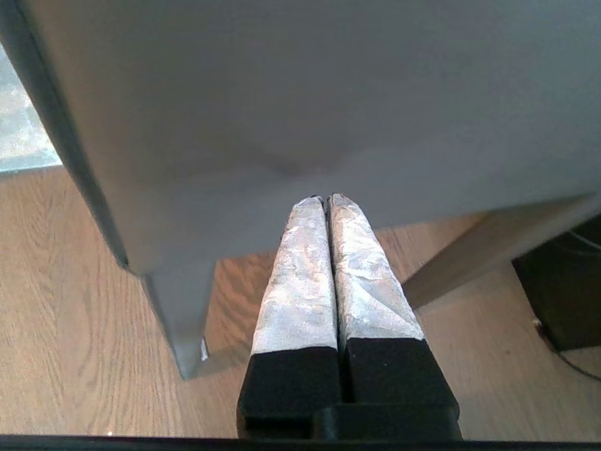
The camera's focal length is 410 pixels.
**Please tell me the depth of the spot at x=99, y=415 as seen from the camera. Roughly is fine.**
Roughly 24 inches.

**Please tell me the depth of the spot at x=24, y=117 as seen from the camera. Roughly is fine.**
Roughly 30 inches.

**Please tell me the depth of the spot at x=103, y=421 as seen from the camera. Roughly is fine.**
Roughly 24 inches.

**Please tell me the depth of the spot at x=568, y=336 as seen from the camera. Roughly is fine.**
Roughly 32 inches.

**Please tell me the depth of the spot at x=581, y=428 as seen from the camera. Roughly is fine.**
Roughly 32 inches.

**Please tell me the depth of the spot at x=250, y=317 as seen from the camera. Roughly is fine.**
Roughly 29 inches.

